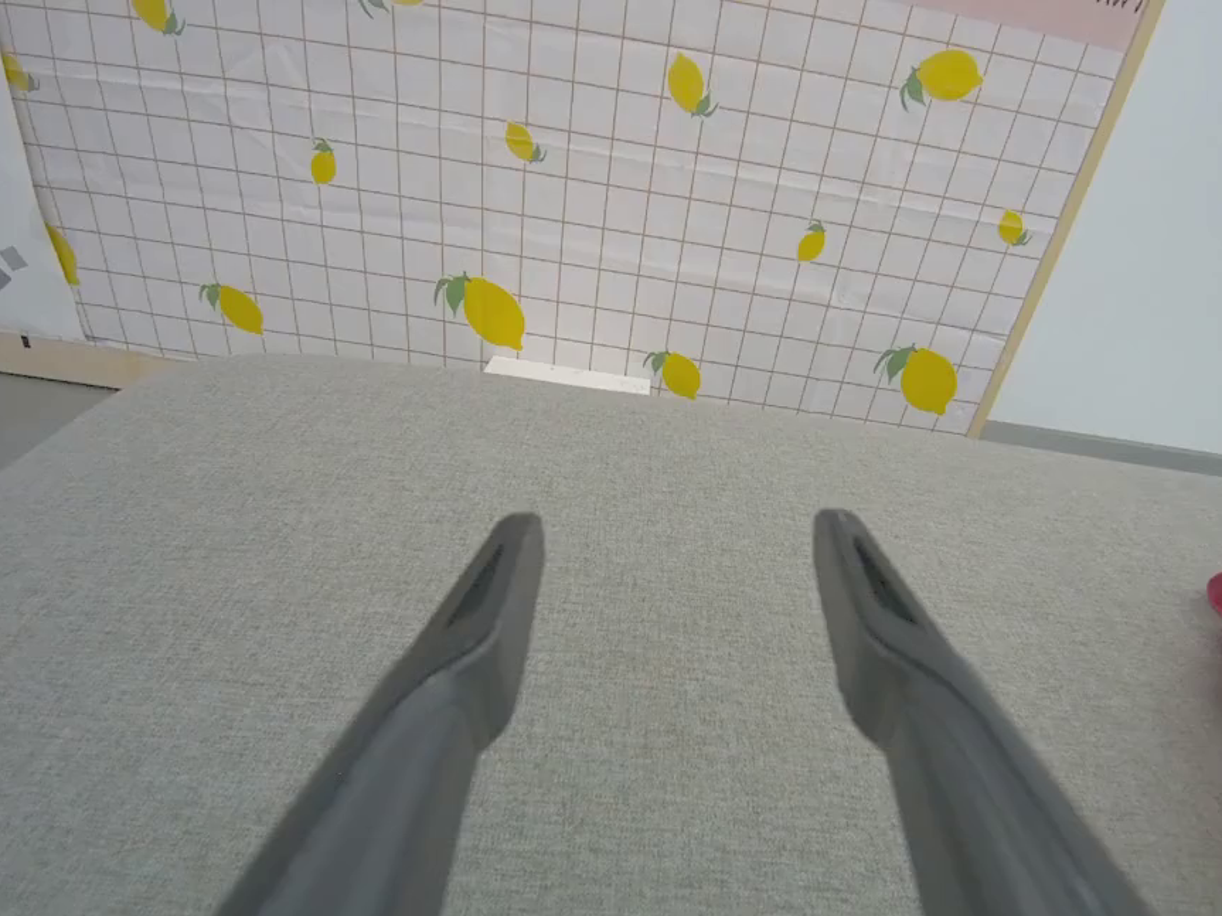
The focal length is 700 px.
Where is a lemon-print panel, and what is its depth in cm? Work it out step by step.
Location: (596, 183)
Edges: (44, 215), (1062, 215)
Span in the image = 1062 - 44 = 1018 px
Real span ~ 128.6 cm
Distance = focal length * real span / span in the image = 700 * 128.6 / 1018 = 88.4 cm
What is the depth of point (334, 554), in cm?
28.1
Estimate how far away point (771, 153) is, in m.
0.81
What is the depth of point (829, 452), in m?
0.41
